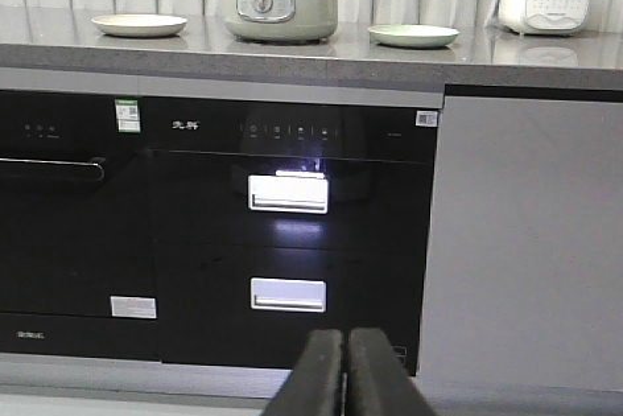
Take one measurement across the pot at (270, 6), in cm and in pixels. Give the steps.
Actual size ≈ 24.1 cm
Opposite edges: (221, 5), (337, 8)
Apparent size = √((337 − 221)² + (8 − 5)²) = 116 px
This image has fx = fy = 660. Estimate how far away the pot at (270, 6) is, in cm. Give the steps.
Depth = focal length × actual size ÷ apparent size = 660 × 24.1 ÷ 116 = 137.1 cm
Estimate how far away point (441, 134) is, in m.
1.280
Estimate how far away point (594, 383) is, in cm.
148.6
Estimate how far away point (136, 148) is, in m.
1.333
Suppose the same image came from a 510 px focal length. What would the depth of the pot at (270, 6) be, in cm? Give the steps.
Depth = focal length × actual size ÷ apparent size = 510 × 24.1 ÷ 116 = 106.0 cm
